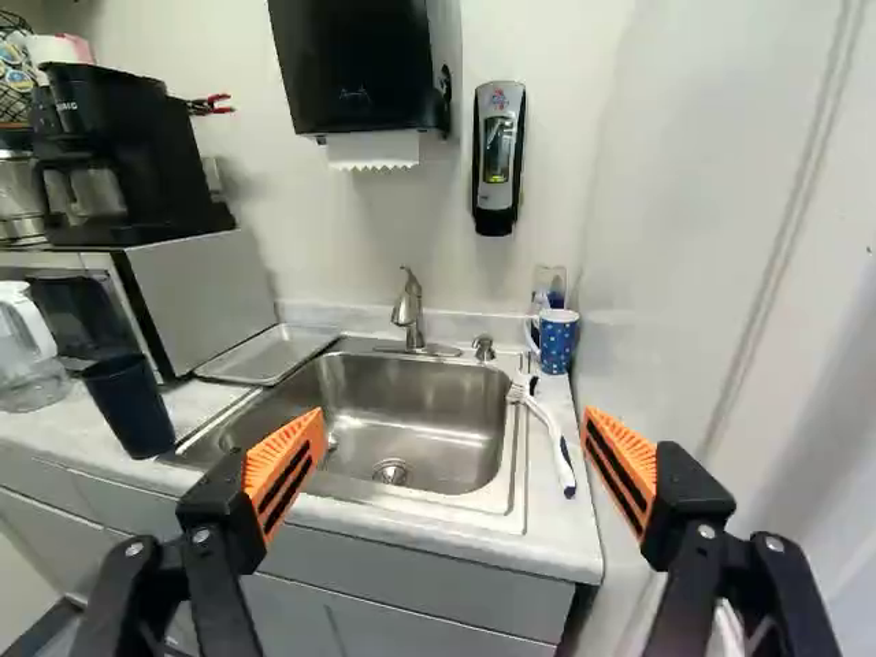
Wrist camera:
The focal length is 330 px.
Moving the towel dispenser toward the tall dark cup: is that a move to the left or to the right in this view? left
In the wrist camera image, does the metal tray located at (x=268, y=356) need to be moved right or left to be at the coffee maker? left
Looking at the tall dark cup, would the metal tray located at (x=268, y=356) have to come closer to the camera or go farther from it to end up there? closer
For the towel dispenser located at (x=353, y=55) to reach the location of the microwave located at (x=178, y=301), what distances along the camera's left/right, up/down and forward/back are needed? 45.3 centimeters left, then 40.6 centimeters down, then 17.9 centimeters forward
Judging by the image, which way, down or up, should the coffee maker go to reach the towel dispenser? up
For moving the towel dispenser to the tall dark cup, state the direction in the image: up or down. down
